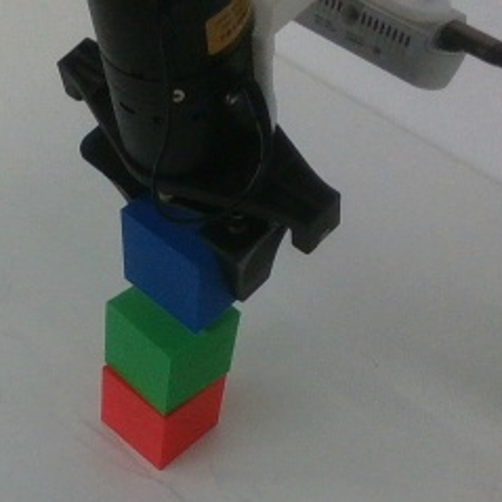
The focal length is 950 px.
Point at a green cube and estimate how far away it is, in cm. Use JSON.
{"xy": [166, 358], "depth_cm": 46.2}
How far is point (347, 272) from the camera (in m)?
0.651
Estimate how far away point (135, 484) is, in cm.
54.0
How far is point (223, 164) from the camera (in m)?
0.357
